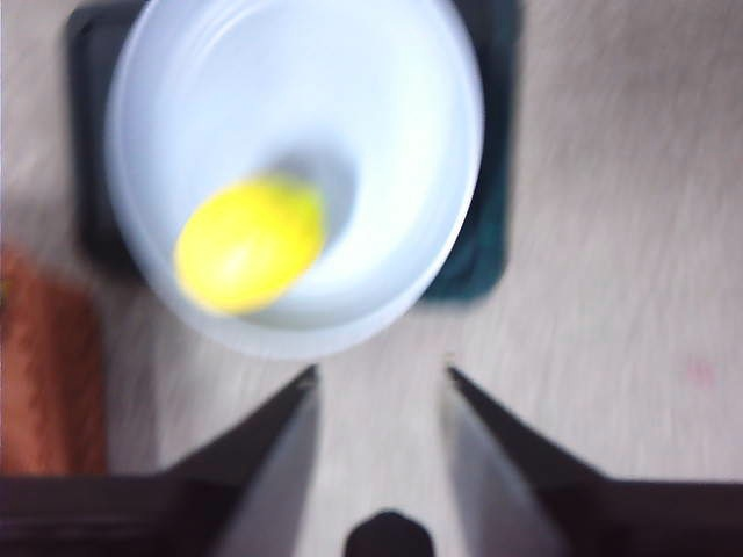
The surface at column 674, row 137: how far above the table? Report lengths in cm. Roughly 0.0 cm.
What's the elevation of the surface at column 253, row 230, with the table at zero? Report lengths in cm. Roughly 5.9 cm.
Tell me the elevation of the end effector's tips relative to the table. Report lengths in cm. Roughly 13.7 cm.
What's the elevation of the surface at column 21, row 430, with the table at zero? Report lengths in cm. Roughly 8.1 cm.
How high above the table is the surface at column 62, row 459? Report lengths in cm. Roughly 6.1 cm.
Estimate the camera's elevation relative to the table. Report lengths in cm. Roughly 24.7 cm.
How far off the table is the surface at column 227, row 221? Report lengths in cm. Roughly 6.1 cm.
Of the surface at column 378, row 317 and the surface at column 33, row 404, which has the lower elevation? The surface at column 378, row 317.
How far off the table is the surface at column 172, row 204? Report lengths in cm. Roughly 1.8 cm.
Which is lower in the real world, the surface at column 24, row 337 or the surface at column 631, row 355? The surface at column 631, row 355.
